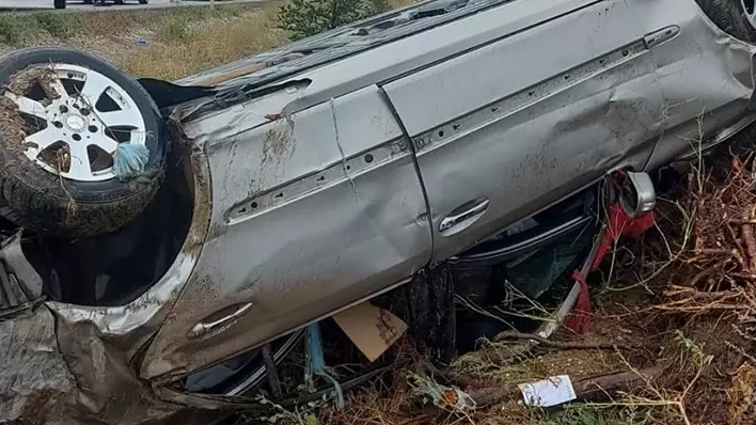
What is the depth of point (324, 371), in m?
3.793
